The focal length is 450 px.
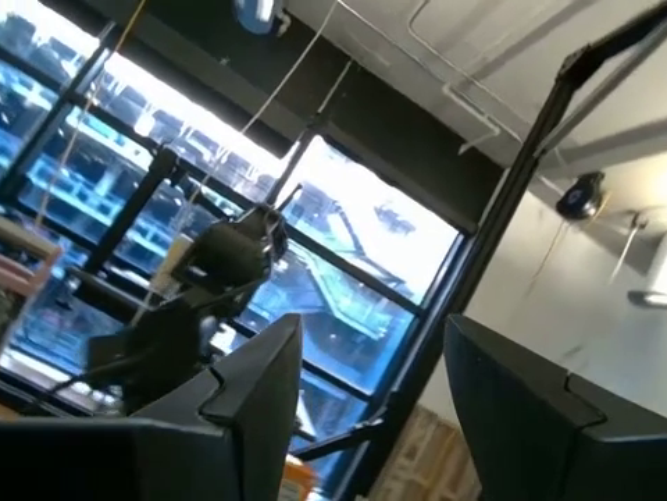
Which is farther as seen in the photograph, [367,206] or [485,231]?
[367,206]

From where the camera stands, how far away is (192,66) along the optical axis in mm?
3501

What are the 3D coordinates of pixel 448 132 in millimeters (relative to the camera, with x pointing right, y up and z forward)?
(972, 997, 3831)

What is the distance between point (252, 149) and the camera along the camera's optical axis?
3.56 metres

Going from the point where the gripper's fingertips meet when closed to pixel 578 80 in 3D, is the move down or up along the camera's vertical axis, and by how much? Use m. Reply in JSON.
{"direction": "up", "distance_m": 0.345}

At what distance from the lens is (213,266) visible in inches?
18.22

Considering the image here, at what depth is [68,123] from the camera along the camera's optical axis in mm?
3334

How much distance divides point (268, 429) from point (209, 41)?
3950 millimetres

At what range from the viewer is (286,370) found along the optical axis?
8.6 centimetres

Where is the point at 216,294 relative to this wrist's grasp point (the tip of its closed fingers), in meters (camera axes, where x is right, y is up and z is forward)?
(-0.126, -0.023, 0.336)

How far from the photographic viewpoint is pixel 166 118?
3.45m

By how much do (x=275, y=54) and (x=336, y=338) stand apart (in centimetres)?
233.8

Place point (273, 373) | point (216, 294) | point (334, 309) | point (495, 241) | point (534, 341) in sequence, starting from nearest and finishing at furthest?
point (273, 373)
point (216, 294)
point (495, 241)
point (534, 341)
point (334, 309)

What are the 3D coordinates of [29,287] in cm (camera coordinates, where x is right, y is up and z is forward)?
(-38.5, -4.7, 56.3)

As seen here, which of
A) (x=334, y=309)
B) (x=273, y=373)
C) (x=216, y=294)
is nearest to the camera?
(x=273, y=373)

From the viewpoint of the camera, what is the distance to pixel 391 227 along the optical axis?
151.05 inches

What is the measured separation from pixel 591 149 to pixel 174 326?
3.25 metres

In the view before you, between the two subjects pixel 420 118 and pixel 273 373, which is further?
pixel 420 118

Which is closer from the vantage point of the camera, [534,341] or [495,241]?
[495,241]

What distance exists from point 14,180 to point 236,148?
1.63 metres

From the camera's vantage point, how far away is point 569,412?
6.1cm

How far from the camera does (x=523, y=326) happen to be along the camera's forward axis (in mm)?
3115

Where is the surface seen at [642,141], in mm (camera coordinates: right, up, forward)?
(1823, 643, 2646)

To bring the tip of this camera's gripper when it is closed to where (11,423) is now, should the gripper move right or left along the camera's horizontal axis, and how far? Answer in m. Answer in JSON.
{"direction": "left", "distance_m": 0.035}

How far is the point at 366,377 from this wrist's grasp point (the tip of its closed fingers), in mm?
3743

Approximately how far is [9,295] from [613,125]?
317.1 centimetres

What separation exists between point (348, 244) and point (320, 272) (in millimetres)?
332
